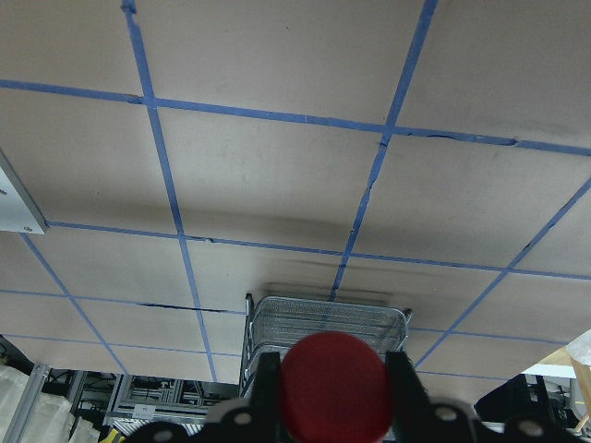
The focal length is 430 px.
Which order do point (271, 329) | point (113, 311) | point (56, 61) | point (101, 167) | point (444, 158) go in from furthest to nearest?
point (113, 311) > point (271, 329) > point (101, 167) > point (444, 158) > point (56, 61)

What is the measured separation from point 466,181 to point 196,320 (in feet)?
1.919

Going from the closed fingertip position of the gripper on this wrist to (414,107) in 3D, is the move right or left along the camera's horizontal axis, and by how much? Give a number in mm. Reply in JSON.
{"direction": "right", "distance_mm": 99}

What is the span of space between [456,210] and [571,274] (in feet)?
0.813

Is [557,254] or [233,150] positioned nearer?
[233,150]

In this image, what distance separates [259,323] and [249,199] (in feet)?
0.995

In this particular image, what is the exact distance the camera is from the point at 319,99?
1.342ft

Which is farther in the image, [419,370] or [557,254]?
[419,370]

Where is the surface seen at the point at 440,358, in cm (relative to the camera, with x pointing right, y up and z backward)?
(30.9, -29.5, -93.3)

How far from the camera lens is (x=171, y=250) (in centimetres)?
64.3

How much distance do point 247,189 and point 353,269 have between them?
0.228 m

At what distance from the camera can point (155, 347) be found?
982 mm

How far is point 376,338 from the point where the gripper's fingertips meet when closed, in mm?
649

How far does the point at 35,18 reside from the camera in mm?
360

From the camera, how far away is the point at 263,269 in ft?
2.206

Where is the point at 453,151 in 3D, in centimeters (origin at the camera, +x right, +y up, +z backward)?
(16.4, 7.5, -45.1)

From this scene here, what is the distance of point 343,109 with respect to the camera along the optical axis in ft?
1.369

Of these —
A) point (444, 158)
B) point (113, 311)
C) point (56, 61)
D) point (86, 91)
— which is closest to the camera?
point (56, 61)

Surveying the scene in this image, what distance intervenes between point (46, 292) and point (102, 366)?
1.420ft

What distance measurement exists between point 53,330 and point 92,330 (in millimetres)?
96

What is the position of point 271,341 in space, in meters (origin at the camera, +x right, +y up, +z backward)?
(-0.049, -0.214, -0.777)

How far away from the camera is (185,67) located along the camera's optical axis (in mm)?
391

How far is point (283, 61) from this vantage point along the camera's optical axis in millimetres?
380

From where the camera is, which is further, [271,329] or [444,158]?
[271,329]

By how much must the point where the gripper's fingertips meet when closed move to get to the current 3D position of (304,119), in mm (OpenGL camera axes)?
(-6, 162, -270)

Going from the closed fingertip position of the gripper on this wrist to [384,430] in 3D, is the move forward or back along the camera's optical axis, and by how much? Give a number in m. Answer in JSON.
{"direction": "back", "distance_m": 0.032}

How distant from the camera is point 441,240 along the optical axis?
0.581 metres
